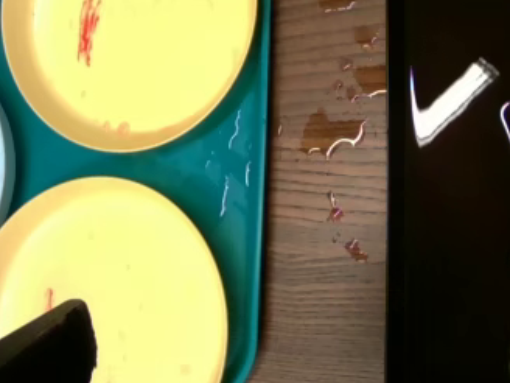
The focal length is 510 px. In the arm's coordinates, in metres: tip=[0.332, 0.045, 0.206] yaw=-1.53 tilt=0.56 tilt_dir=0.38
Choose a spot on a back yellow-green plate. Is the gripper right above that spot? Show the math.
Back yellow-green plate: at (98, 245)
Spot straight below the gripper: (376, 235)
Error right in the image ~ -0.183 m
Error up in the image ~ -0.010 m
Image right, in the arm's axes = (cos(yaw), sin(yaw)) = (cos(-1.53), sin(-1.53)) = (0.041, -0.999)
Image up, in the arm's axes = (-sin(yaw), cos(yaw)) = (0.999, 0.041)
Move = error right * image right + error up * image up = -0.183 * (0.041, -0.999) + (-0.010) * (0.999, 0.041) = (-0.017, 0.182) m
Goal = tip + move = (0.332, 0.045) + (-0.017, 0.182) = (0.315, 0.227) m
Distance to move = sqrt((-0.017)**2 + 0.182**2) = 0.183 m
Lined up (within 0.02 m)? 0.183 >= 0.02, so no
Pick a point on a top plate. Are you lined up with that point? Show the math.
Top plate: at (129, 7)
Spot straight below the gripper: (376, 235)
Error right in the image ~ -0.164 m
Error up in the image ~ 0.152 m
Image right, in the arm's axes = (cos(yaw), sin(yaw)) = (cos(-1.53), sin(-1.53)) = (0.041, -0.999)
Image up, in the arm's axes = (-sin(yaw), cos(yaw)) = (0.999, 0.041)
Move = error right * image right + error up * image up = -0.164 * (0.041, -0.999) + 0.152 * (0.999, 0.041) = (0.145, 0.170) m
Goal = tip + move = (0.332, 0.045) + (0.145, 0.170) = (0.477, 0.215) m
Distance to move = sqrt(0.145**2 + 0.170**2) = 0.223 m
Lined up (within 0.02 m)? 0.223 >= 0.02, so no
